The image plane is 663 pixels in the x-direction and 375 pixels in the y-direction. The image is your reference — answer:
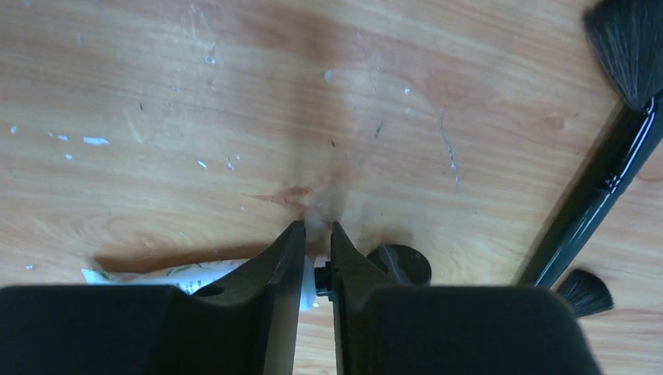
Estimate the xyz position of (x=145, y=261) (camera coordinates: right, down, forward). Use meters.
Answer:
(-0.085, 0.035, 0.155)

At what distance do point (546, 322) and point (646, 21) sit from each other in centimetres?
13.4

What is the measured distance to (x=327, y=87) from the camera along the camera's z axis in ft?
0.392

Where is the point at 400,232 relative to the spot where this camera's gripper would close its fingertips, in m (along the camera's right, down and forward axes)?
(0.040, 0.002, 0.009)

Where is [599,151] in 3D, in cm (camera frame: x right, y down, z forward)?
(11.6, -1.5, 14.3)

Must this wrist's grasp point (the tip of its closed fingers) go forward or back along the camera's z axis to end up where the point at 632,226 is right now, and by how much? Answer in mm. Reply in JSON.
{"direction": "forward", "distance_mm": 19}

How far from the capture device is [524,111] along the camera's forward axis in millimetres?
130

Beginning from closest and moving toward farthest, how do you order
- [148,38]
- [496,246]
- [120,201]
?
1. [148,38]
2. [120,201]
3. [496,246]

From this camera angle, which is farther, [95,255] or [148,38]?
[95,255]

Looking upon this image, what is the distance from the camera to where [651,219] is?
167 millimetres

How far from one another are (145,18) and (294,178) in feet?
0.243

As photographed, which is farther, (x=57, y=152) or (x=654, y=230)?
(x=654, y=230)

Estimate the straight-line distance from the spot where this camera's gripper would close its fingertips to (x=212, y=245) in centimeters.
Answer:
4.8

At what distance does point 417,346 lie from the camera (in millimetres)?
30

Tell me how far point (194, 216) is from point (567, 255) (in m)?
0.174

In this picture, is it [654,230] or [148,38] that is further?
[654,230]

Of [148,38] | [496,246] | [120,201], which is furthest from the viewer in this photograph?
[496,246]

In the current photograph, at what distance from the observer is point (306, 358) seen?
206 millimetres

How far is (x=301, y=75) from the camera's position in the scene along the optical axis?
0.117 metres

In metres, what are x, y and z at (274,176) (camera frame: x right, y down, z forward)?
(-0.022, -0.004, 0.137)

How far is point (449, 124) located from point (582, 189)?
0.073 m

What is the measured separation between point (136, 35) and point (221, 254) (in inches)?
3.75

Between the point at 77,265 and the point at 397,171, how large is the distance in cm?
15.1

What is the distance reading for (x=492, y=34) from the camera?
0.114 m

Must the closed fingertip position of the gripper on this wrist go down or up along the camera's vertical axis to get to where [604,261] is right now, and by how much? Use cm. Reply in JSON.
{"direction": "down", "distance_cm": 2.2}

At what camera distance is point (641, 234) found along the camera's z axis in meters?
0.172

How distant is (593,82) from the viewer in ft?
0.415
